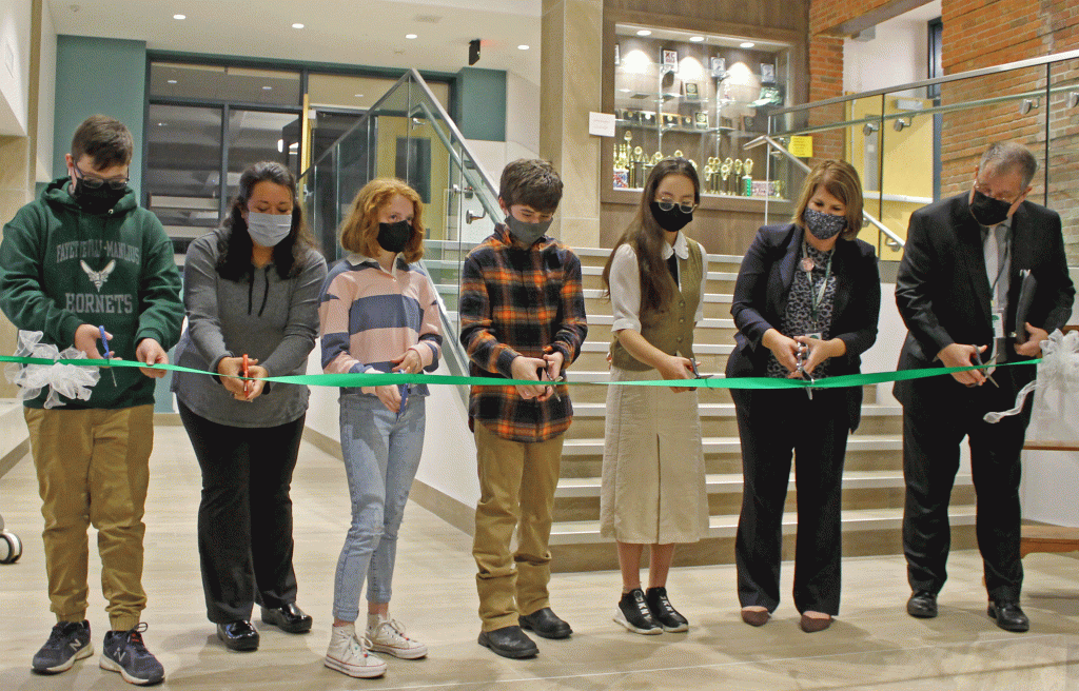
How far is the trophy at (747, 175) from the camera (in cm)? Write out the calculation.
Endpoints: (747, 158), (746, 196)
Physical span ≈ 31.9 cm
Span in the image = √((747 − 746)² + (196 − 158)²) = 38 px
Focal length ≈ 940 px
Depth = focal length × physical span / span in the image = 940 × 31.9 / 38 = 789.1 cm
